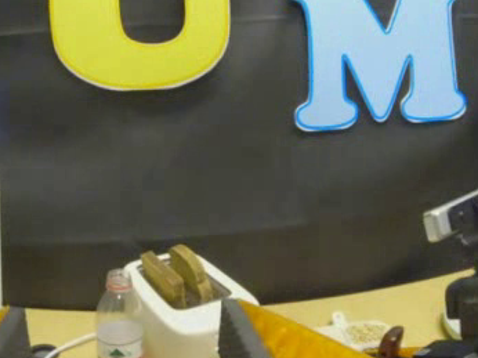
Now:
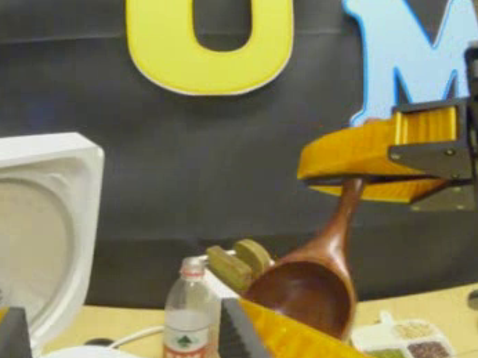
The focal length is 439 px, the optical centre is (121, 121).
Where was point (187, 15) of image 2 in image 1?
[114, 6]
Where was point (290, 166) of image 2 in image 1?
[231, 162]
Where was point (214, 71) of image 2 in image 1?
[145, 64]
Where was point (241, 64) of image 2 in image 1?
[173, 55]
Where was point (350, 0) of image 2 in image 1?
out of view
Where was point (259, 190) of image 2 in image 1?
[197, 187]
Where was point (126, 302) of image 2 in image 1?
[69, 304]
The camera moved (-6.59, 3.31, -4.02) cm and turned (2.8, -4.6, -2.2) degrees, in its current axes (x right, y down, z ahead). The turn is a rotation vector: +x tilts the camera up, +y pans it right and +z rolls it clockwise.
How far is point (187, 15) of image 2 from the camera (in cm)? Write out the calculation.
Same point in image 1: (114, 6)
Lens distortion: too large to triangulate
Depth ≈ 77.4 cm
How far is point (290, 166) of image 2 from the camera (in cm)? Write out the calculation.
Same point in image 1: (231, 162)
Lens distortion: too large to triangulate
Depth ≈ 77.3 cm
